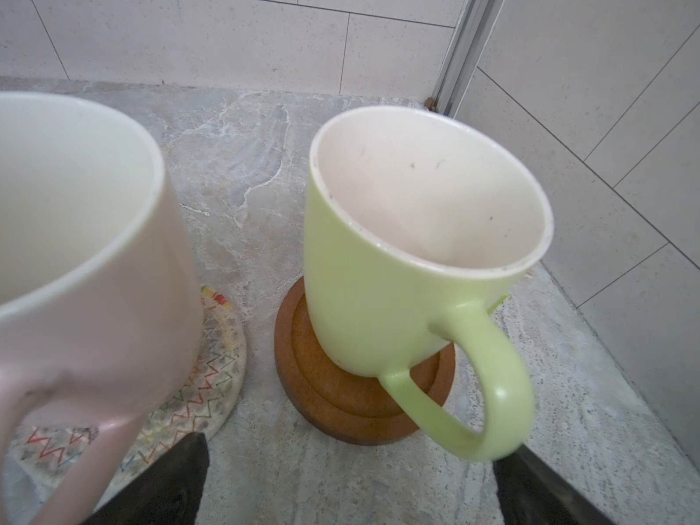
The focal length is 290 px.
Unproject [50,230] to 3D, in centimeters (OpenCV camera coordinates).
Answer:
(-11.0, -1.1, 10.7)

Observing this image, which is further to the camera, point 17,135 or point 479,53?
point 479,53

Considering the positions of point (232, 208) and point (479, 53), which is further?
point (479, 53)

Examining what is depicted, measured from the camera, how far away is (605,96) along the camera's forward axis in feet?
0.88

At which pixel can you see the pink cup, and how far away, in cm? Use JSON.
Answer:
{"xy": [52, 228], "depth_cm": 10.7}

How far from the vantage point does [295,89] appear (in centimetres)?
39.5

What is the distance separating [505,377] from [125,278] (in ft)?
0.31

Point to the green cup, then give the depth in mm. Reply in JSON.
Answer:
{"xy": [392, 254], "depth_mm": 76}

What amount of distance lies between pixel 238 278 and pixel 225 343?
46 millimetres

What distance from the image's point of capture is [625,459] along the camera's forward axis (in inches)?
6.65

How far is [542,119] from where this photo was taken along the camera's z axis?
322 mm

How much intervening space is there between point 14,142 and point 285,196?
167 millimetres

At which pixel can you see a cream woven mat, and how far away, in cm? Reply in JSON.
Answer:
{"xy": [206, 386], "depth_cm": 14.9}

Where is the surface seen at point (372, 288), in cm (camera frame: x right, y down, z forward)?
(0.7, 0.7, 8.8)

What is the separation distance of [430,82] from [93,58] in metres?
0.41

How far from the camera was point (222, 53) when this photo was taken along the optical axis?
34.7cm

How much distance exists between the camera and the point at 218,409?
14.2cm

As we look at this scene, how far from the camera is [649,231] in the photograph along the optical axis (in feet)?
0.80

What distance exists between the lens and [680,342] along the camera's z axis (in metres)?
0.23
